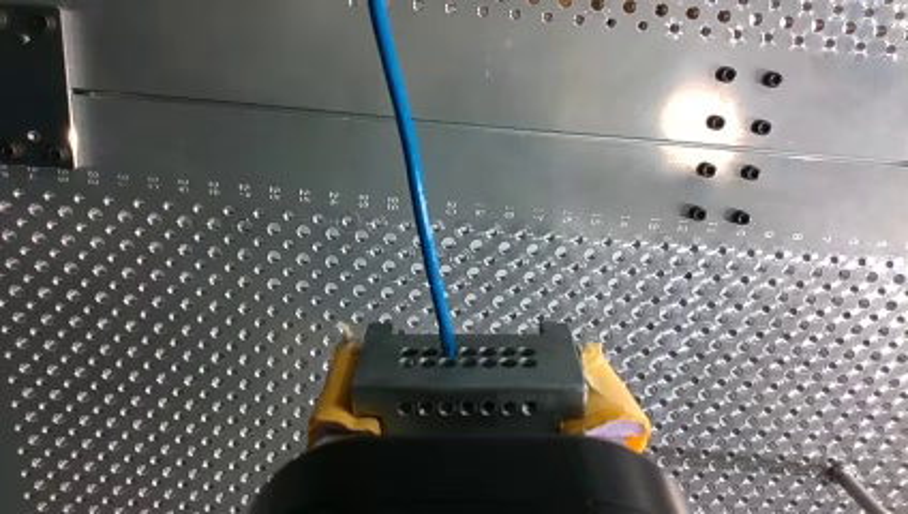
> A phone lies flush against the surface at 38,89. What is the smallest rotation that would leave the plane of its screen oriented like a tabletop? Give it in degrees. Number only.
1
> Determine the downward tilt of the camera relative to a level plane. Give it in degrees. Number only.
74
